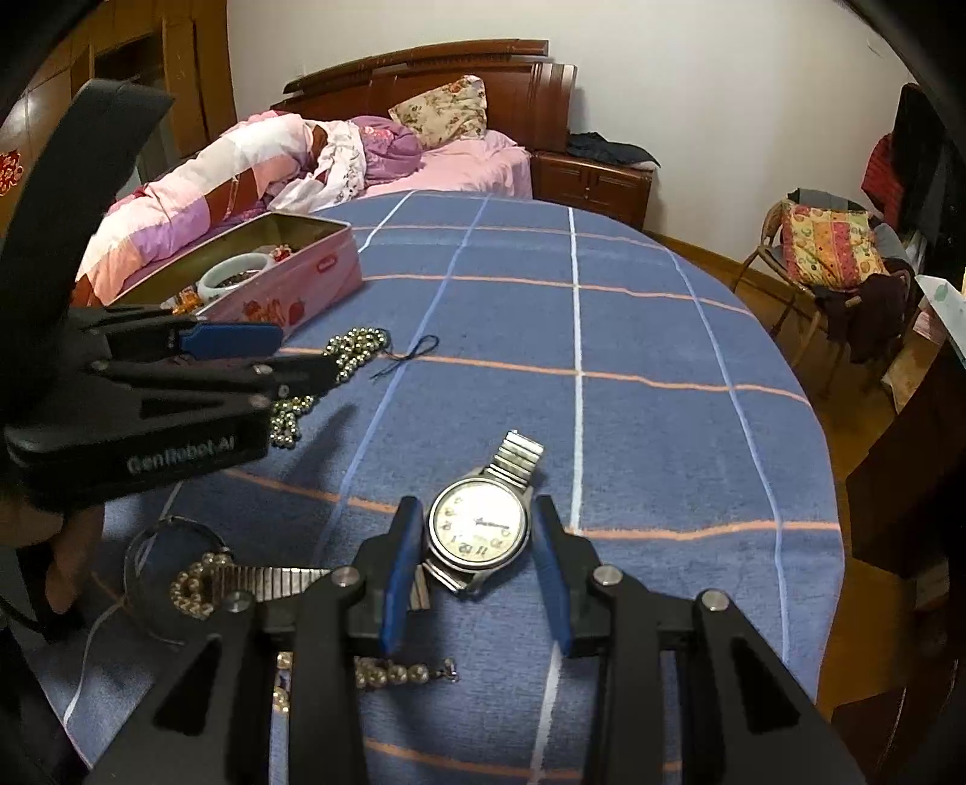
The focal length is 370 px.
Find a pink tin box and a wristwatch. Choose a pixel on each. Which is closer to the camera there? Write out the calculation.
Pink tin box: pixel (320, 273), depth ≈ 21.9 cm
Wristwatch: pixel (477, 524), depth ≈ 11.8 cm
Depths: 11.8 < 21.9
Closer: wristwatch
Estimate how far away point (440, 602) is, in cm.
11.2
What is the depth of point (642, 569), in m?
0.114
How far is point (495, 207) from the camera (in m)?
0.340
